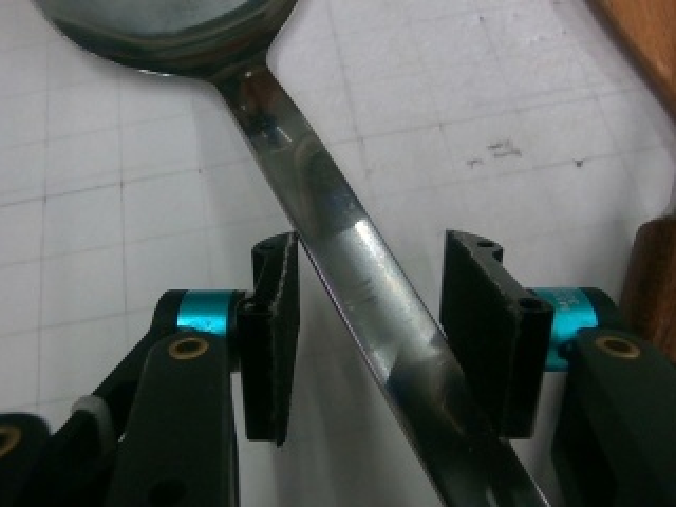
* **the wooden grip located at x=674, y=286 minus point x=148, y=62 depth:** -3.9 cm
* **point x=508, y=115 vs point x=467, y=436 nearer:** point x=467, y=436
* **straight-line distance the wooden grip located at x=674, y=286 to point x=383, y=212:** 6.9 cm
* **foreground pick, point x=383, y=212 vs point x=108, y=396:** point x=108, y=396
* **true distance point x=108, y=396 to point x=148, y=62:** 11.3 cm
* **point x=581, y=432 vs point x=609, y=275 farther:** point x=609, y=275
